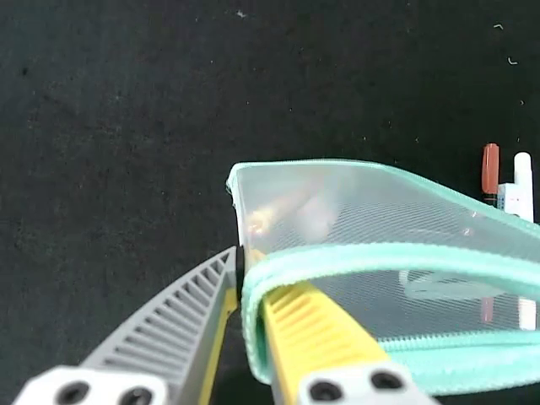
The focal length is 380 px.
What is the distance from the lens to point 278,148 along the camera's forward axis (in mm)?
297

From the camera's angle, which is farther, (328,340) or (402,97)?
(402,97)

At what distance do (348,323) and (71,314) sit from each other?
0.816 feet

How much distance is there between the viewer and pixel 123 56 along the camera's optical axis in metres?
0.29

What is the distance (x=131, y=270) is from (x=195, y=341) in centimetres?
20.9

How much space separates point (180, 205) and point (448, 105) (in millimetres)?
229

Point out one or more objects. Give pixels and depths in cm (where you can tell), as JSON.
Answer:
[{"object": "red-capped marker", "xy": [489, 169], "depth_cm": 31.1}, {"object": "white pen", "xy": [522, 180], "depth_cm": 30.9}, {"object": "pouch", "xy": [380, 219]}]

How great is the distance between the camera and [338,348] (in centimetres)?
8.9

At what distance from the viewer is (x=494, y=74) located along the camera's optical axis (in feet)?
1.04

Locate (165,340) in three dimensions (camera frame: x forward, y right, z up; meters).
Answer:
(0.092, -0.023, -0.034)

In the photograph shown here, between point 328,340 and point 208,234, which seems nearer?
point 328,340

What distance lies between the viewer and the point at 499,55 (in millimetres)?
318

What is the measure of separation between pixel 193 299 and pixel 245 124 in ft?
0.68

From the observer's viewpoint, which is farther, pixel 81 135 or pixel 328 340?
pixel 81 135

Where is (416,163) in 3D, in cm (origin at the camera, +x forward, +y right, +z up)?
(30.8, 12.5, 2.8)

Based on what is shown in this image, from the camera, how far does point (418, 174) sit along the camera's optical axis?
307mm

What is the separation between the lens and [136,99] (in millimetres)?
290

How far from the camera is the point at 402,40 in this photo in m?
0.31
